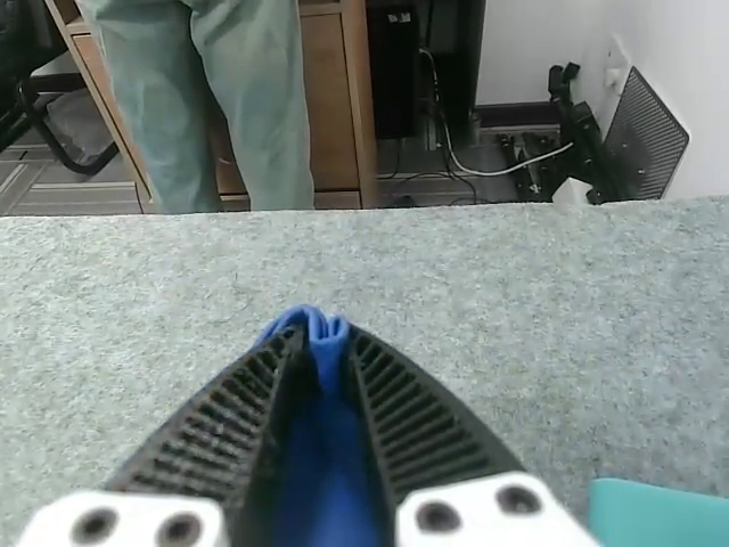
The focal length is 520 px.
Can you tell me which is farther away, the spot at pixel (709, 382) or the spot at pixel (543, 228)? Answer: The spot at pixel (543, 228).
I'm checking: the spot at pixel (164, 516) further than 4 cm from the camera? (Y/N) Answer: Y.
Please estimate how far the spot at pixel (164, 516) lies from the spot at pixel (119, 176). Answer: 164.3 cm.
